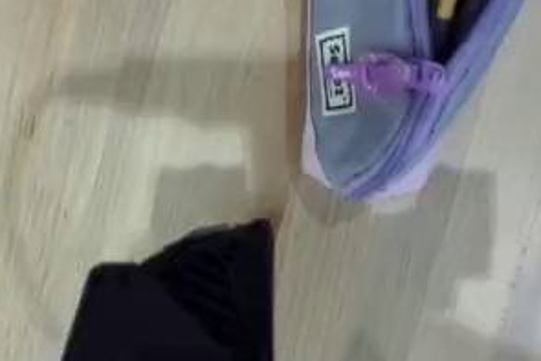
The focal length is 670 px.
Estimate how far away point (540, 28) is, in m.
0.375
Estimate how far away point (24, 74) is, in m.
0.366
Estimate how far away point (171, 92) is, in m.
0.369
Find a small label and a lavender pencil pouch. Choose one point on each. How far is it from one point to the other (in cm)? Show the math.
Small label: at (340, 105), depth ≈ 31.5 cm
Lavender pencil pouch: at (397, 72), depth ≈ 28.1 cm
Offset in the image plane ≈ 2.3 cm
Depth offset = 31.5 − 28.1 = 3.4 cm
Total distance = √(offset in the image plane² + depth offset²) = √(2.3² + 3.4²) = 4.1 cm
